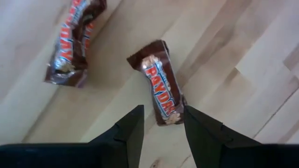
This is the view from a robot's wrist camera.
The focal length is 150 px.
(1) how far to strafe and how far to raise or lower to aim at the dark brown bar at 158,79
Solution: 0.3 cm left; 1.2 cm up
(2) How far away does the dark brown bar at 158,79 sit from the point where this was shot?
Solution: 14.3 cm
